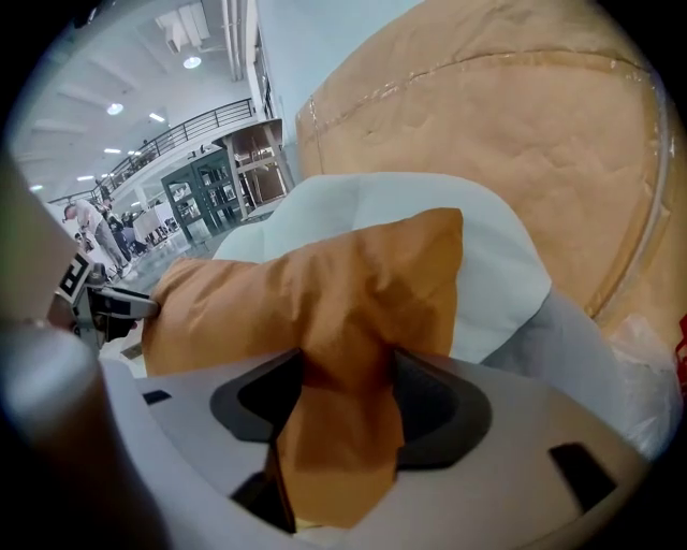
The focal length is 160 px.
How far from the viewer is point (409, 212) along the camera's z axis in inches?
6.47

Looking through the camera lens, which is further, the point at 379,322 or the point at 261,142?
the point at 261,142

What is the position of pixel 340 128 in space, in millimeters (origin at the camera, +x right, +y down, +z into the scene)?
(-23, -624, 589)

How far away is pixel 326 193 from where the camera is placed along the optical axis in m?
0.24

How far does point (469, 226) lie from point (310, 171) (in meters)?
1.18

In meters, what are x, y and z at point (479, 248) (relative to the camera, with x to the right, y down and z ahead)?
(0.112, -0.017, 0.113)

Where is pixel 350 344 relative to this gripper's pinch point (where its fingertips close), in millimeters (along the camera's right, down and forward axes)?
(9, -12, -23)

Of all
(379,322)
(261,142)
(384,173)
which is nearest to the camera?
(379,322)

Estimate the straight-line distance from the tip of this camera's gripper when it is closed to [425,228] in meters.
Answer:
0.10

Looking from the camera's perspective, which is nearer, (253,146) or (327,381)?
(327,381)

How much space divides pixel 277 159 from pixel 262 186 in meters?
1.19

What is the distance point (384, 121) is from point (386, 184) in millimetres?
421

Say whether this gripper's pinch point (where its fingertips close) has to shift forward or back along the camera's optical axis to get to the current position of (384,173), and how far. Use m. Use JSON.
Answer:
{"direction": "forward", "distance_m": 0.090}

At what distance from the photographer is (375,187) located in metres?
0.20

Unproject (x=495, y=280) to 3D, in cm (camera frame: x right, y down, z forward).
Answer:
(12.1, 1.0, 10.3)

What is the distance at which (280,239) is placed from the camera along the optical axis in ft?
0.96

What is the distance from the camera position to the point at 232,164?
102.8 centimetres

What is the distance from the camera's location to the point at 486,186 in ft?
0.84

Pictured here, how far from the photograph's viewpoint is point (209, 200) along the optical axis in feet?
4.42

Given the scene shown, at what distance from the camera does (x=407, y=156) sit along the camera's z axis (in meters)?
0.40

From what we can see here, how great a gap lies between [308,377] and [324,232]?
0.623ft

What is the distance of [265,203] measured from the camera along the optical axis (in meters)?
2.18

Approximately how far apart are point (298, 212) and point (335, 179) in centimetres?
8.4

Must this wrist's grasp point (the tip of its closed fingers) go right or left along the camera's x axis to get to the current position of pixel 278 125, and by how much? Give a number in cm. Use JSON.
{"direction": "left", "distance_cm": 57.4}

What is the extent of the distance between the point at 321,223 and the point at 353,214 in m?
0.05

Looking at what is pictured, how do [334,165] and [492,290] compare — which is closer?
[492,290]

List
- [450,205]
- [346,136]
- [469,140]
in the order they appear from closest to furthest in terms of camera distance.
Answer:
[450,205] < [469,140] < [346,136]
